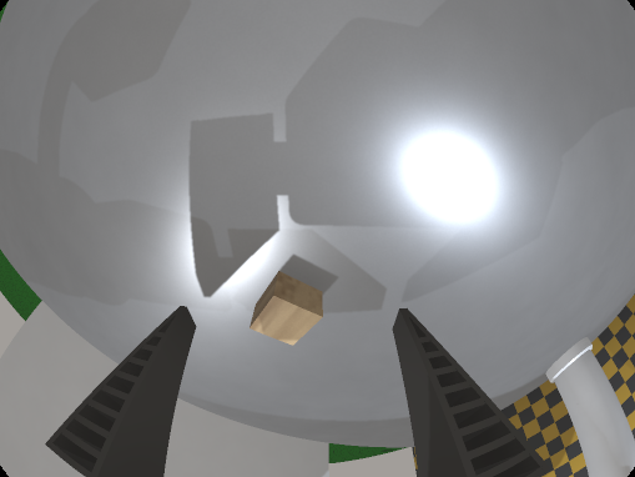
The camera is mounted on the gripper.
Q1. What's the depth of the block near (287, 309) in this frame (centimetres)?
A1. about 9.0 cm

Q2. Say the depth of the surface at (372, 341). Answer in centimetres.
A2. about 12.5 cm

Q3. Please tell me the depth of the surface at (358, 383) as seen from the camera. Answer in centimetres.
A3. about 15.4 cm

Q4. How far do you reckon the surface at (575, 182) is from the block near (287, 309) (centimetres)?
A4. about 15.8 cm

